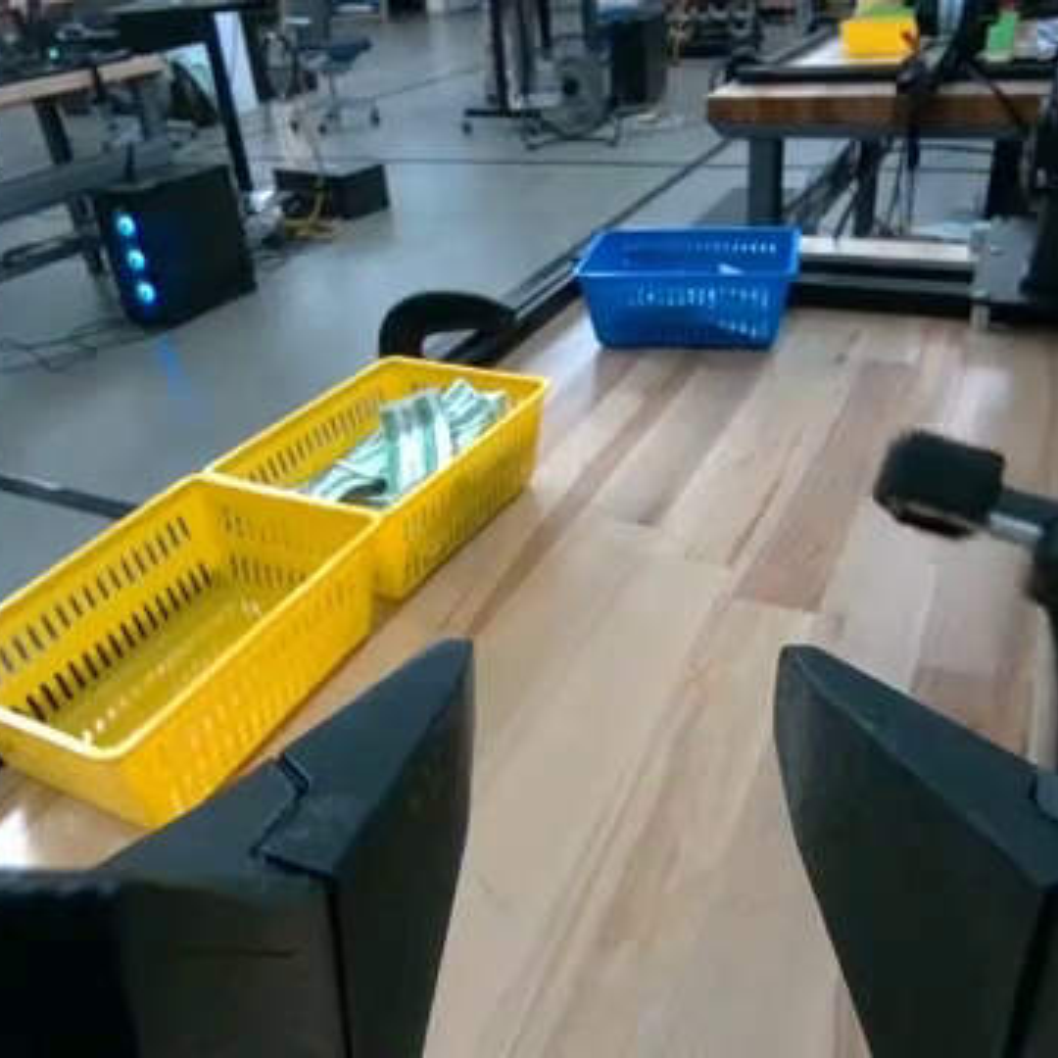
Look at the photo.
Is the blue bin seen at <683, 283> too wide for fingers limited to a 0.08 m opening?
Answer:
yes
Reply with right or left: which side of the yellow bin seen at <127, 677> is the blue bin seen at <683, 283> on in the image?
Answer:
right
If the robot picked up the blue bin seen at <683, 283>, which way would it have to carry it in the image to reach the yellow bin seen at <127, 677>, down or up?
Answer:
down
